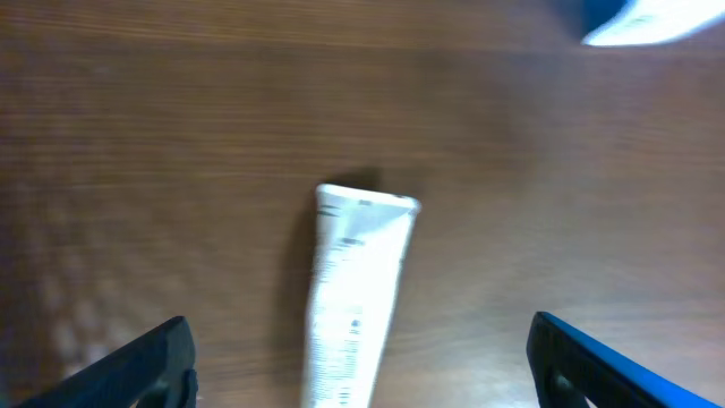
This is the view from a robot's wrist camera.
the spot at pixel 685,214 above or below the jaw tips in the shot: above
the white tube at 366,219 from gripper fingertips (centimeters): 18.1
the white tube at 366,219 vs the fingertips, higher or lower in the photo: higher
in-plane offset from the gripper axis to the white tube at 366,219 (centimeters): right: 0.3, then down: 5.8
